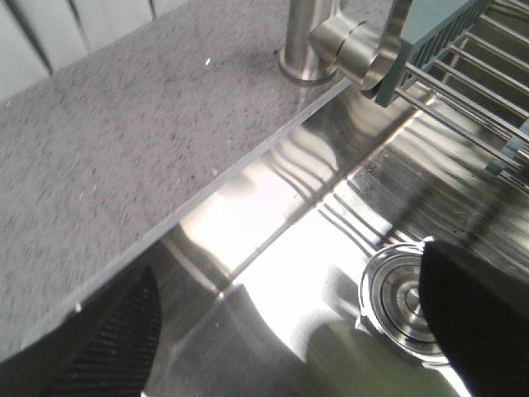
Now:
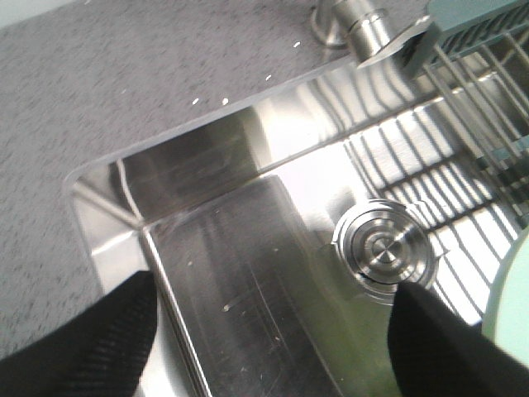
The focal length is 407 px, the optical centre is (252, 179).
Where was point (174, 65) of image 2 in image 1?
[139, 147]
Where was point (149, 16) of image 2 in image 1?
[90, 101]
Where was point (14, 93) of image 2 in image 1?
out of view
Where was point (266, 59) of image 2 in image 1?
[246, 114]
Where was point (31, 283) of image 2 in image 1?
out of view
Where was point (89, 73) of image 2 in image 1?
[28, 185]
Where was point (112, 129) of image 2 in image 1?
[78, 247]
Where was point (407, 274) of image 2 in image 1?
hidden
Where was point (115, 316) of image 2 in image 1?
on the gripper
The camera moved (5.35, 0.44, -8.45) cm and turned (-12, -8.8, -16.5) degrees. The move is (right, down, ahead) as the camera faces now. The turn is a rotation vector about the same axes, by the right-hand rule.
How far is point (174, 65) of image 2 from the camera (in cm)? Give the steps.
In image 1: (139, 147)
Lens distortion: small
Without the rotation = (139, 147) rotated by (12, 8.8, 16.5) degrees = (226, 39)
Parallax in x = 226 - 174 = 52 px
Pixels from centre = 226 - 252 = -26 px
Depth = (focal length * move right - pixels from centre * move ahead) / parallax = (407 * 5.35 - (-26) * (-8.45)) / 52 = (2177.45 - 219.7) / 52 = 1957.75 / 52 = 37.6 cm
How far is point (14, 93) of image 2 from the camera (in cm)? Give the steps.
In image 1: out of view, so can't triangulate
Depth by eye ≈ 36.8 cm
